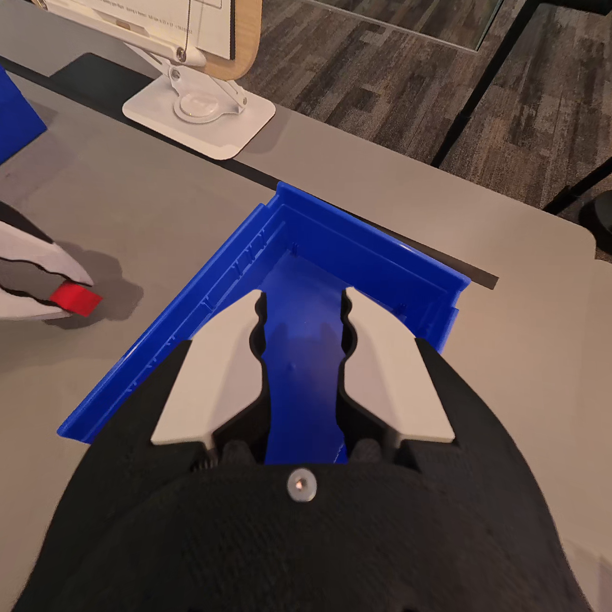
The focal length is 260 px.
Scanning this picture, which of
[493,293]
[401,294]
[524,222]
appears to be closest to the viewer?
[401,294]

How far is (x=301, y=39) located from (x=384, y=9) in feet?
2.728

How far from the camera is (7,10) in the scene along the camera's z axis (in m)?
0.526

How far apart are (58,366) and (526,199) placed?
75.42 inches

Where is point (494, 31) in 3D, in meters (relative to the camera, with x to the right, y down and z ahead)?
(1.455, -2.117, 1.981)

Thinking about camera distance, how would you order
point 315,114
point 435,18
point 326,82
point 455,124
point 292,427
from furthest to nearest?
point 435,18 > point 326,82 > point 315,114 > point 455,124 > point 292,427

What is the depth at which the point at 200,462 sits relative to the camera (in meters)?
0.062

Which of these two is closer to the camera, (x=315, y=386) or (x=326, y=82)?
(x=315, y=386)

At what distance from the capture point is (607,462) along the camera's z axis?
0.294m

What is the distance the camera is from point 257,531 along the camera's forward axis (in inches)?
1.74

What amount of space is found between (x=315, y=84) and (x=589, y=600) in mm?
2218

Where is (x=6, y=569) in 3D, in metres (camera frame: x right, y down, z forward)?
(-0.266, 0.234, 0.228)

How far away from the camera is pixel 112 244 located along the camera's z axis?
34.8 centimetres

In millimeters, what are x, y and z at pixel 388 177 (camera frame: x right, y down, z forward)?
(133, -209, 416)

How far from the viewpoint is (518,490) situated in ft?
0.173

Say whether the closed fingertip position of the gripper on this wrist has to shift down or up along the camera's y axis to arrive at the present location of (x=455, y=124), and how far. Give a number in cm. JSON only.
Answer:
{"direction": "up", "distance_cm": 47.3}

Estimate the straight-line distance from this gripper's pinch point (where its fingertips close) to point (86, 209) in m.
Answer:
0.404

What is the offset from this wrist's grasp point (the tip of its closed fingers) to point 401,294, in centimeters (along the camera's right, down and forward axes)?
(11.3, -0.7, 15.5)

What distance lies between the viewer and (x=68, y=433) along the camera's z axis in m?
0.182

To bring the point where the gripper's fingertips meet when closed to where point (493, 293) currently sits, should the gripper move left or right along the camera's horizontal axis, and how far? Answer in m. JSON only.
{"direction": "right", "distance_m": 0.256}

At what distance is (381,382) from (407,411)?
11mm

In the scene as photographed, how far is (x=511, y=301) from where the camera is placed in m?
0.347

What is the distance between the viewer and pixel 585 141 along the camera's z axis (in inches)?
61.19

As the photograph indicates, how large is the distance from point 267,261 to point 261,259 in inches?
0.65

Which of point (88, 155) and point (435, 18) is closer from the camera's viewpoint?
point (88, 155)

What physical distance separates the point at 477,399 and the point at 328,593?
0.058 meters

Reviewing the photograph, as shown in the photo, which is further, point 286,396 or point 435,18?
point 435,18
